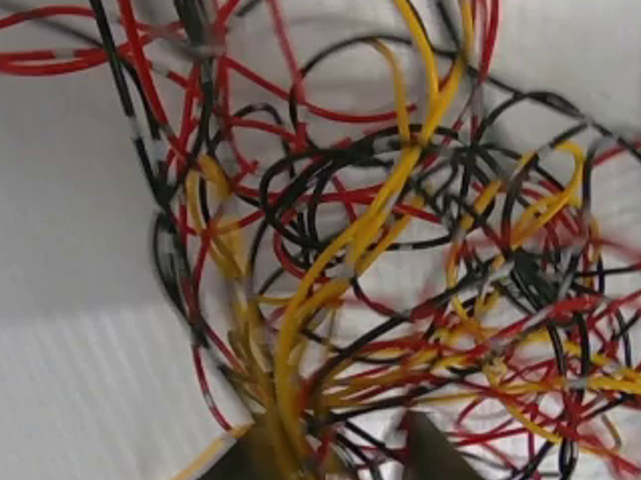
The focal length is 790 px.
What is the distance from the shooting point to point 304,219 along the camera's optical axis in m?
0.154

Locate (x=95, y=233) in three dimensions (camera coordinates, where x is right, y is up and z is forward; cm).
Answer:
(-4.7, 0.1, 16.4)

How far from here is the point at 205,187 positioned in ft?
0.500

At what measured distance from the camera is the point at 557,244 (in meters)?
0.166

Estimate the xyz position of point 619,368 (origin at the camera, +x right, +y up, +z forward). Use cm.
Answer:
(7.2, -3.1, 18.6)

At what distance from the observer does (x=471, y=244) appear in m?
0.160

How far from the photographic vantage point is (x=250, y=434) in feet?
0.411

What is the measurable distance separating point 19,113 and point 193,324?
55mm

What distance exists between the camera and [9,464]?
182mm

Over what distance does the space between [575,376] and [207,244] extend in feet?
0.279

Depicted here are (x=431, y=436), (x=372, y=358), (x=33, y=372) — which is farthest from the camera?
(x=33, y=372)

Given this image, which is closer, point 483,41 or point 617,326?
point 483,41

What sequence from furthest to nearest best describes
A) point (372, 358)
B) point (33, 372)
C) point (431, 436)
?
point (33, 372) → point (372, 358) → point (431, 436)

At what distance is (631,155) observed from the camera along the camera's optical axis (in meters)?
0.172

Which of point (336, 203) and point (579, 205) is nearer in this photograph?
point (336, 203)

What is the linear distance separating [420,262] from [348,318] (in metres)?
0.020

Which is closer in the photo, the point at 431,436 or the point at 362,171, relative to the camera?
the point at 431,436

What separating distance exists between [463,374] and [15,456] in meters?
0.107

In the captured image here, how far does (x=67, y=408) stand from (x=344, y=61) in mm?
99

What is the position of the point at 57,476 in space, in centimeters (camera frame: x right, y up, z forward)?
(-6.5, -5.8, 18.5)

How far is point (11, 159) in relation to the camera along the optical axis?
156mm

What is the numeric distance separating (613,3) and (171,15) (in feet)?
0.283

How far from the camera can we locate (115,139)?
157mm
